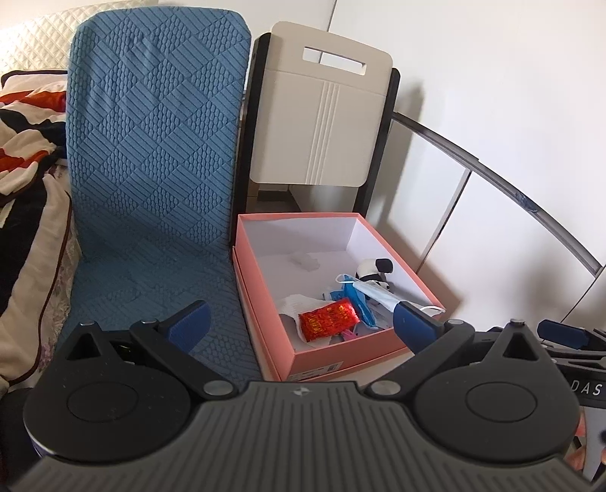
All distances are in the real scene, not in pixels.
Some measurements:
Straight-line distance, pixel (219, 358) to pixel (328, 284): 30 cm.
The picture puts pixel (491, 339) at a depth of 8 cm.
The actual distance between pixel (228, 156) and pixel (314, 390) is close to 52 cm.
In camera coordinates, pixel (228, 156) has a depth of 52 cm.
The camera is separated from pixel (314, 390) by 6 cm.
Seen from the camera, pixel (328, 284) lies at a depth of 63 cm.
